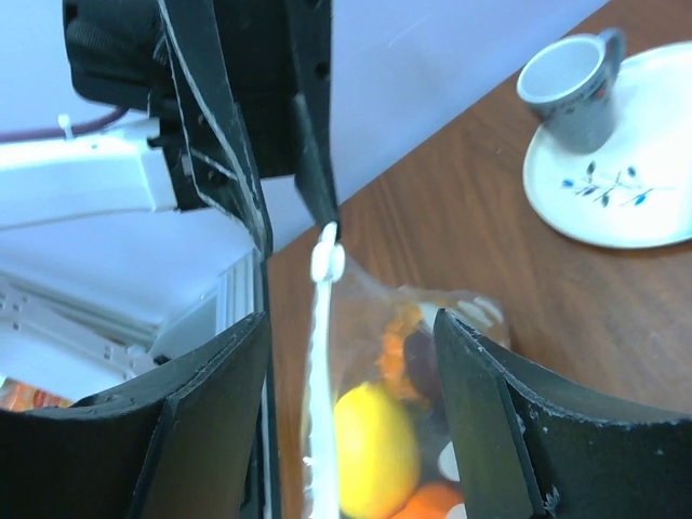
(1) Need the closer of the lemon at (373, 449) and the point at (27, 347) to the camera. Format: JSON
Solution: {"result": "lemon at (373, 449)"}
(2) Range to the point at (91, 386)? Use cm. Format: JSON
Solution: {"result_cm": 42}
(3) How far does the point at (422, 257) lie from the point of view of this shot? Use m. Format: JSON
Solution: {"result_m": 0.49}
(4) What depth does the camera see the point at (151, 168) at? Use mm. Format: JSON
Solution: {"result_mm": 288}
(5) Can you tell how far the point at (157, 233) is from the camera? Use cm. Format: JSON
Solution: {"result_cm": 67}
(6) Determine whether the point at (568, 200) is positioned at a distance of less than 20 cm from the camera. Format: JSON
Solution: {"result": false}
